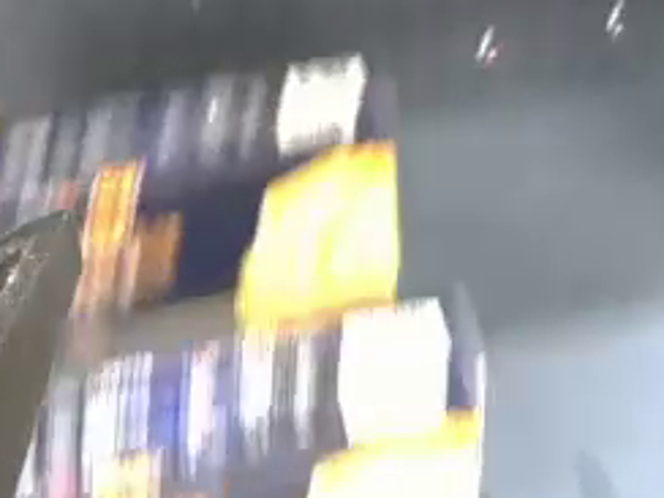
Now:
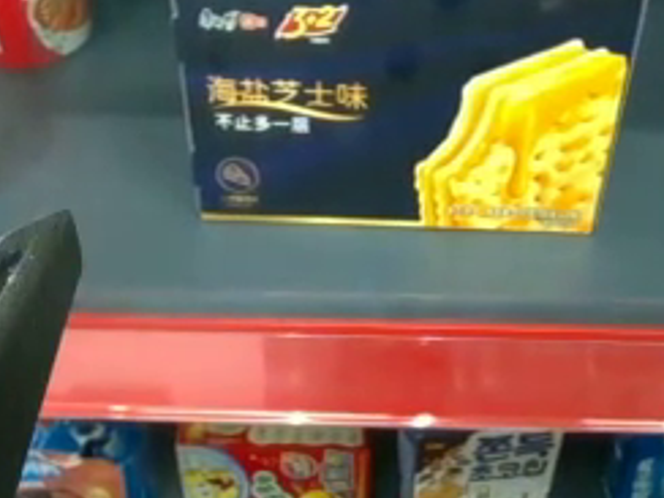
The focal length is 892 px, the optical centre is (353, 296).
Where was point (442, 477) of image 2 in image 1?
out of view
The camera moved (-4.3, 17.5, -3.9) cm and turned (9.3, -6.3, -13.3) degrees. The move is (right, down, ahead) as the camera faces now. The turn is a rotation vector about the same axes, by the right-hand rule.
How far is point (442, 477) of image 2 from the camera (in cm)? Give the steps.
Match in image 1: out of view, so can't triangulate
Depth ≈ 61.4 cm
